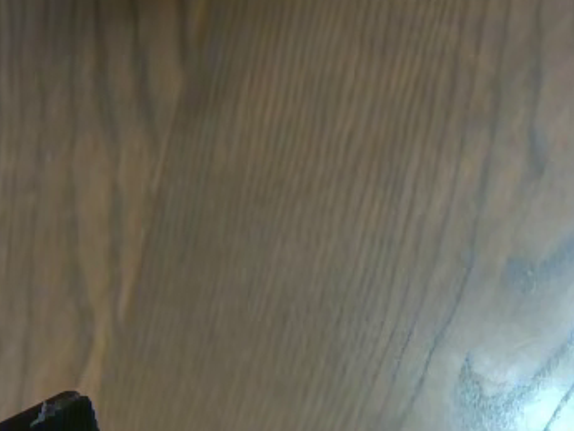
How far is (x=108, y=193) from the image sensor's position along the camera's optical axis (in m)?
0.29

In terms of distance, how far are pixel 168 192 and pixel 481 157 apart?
0.518ft

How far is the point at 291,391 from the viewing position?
0.29 m

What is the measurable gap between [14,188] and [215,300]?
0.404 feet

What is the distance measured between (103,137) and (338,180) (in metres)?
0.12

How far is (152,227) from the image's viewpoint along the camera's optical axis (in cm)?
29.3

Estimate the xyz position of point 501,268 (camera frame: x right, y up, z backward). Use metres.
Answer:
(0.106, -0.026, -0.255)

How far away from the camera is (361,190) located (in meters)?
0.27

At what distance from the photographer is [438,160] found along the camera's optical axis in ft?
0.84

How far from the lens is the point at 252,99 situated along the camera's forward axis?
27.0 centimetres

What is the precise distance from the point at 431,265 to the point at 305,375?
90 millimetres

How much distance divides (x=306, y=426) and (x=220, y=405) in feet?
0.16

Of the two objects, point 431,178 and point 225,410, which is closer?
point 431,178

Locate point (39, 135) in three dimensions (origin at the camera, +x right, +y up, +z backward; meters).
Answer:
(-0.127, 0.041, -0.298)

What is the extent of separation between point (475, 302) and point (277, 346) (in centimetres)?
10.6

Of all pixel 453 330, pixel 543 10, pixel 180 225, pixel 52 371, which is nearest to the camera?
pixel 543 10

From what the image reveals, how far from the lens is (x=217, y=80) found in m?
0.27

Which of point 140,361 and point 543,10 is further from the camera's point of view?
point 140,361

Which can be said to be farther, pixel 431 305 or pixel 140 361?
pixel 140 361

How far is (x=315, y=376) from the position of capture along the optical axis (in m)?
0.28

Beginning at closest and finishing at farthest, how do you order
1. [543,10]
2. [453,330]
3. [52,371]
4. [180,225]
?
1. [543,10]
2. [453,330]
3. [180,225]
4. [52,371]

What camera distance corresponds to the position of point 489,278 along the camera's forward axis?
0.26 metres

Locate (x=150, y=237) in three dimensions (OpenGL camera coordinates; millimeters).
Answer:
(-70, -12, -294)
